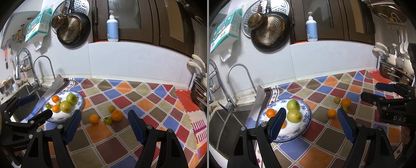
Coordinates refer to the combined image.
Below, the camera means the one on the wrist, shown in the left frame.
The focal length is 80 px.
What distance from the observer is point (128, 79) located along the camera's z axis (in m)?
0.428

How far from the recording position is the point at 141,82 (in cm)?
40.2

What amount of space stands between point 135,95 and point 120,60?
0.201 m

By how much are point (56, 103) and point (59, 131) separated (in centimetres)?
31.2

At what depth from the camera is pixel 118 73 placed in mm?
443

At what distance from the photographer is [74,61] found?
45.8 cm

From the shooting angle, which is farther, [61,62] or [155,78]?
[61,62]

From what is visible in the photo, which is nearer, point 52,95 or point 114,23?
point 114,23

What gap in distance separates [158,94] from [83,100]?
0.398 meters

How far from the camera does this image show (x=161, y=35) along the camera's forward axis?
1.008ft

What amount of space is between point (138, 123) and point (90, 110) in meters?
0.254

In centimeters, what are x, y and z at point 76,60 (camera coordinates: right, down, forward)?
(-17.5, -17.6, 45.1)

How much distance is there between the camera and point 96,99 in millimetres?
369

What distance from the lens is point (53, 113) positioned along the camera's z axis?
0.285 metres

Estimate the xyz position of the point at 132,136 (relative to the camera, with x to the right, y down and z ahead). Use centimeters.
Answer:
(8.6, 14.8, 20.6)

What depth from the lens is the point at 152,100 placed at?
0.339 m

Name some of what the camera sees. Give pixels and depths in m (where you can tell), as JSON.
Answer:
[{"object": "small green fruit", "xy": [108, 120], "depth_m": 0.242}, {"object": "yellowish fruit", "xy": [111, 108], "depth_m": 0.291}, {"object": "blue-patterned white plate", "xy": [81, 102], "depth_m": 0.340}, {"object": "soap bottle", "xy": [112, 27], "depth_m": 0.314}, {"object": "sink", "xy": [29, 109]}]

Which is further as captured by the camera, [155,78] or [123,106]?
[155,78]
